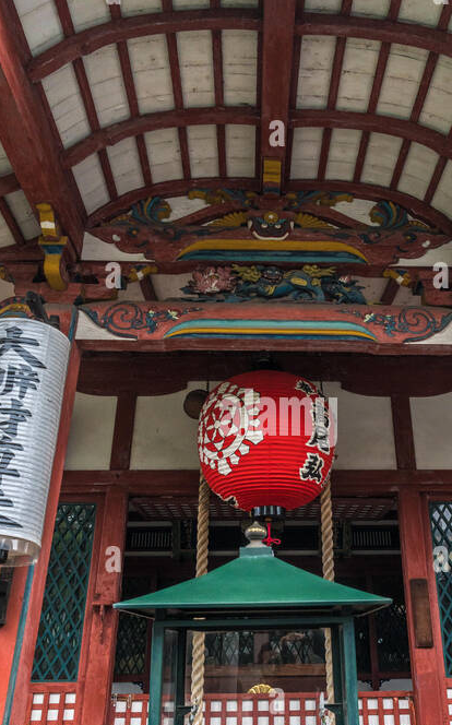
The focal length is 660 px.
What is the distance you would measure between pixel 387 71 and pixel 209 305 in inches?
77.6

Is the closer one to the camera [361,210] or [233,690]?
[361,210]

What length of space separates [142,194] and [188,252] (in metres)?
0.61

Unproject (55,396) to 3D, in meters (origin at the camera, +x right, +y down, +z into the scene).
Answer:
(-1.09, 0.25, 4.41)

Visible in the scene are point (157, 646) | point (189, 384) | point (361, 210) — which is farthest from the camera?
point (189, 384)

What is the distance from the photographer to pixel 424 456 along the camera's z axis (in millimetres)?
6599

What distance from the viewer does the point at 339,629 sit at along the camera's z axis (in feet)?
11.2

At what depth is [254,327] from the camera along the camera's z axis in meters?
5.00

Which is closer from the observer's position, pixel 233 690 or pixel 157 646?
pixel 157 646

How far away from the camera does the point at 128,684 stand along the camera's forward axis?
9.55 metres

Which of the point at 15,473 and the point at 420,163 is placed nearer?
the point at 15,473

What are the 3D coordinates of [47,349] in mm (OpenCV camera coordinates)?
(-1135, -50, 4436)

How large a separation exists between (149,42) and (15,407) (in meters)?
2.51

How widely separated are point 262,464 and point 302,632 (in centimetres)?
592

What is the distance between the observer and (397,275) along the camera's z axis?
5.21 m

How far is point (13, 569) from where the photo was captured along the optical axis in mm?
4052

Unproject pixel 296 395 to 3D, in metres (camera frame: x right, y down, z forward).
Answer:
(0.54, 0.27, 4.98)

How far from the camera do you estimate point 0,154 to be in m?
4.82

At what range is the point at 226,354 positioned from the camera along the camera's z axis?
669 cm

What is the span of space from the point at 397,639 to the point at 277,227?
22.4ft

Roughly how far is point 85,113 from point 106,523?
11.6 feet

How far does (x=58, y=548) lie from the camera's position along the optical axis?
638 cm

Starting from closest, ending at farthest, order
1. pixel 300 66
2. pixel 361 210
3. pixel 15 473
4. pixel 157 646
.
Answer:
pixel 157 646 < pixel 15 473 < pixel 300 66 < pixel 361 210
